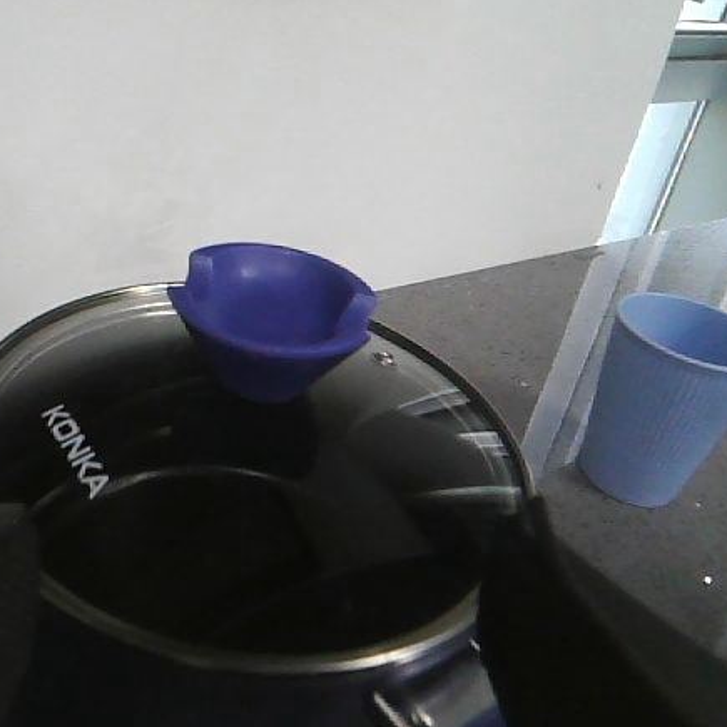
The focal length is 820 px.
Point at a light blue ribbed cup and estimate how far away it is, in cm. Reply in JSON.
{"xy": [686, 365], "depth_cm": 42.1}
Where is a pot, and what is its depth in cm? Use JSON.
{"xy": [261, 570], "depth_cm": 19.4}
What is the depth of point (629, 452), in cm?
46.4
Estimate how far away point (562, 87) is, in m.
0.650
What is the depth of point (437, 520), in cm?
22.1
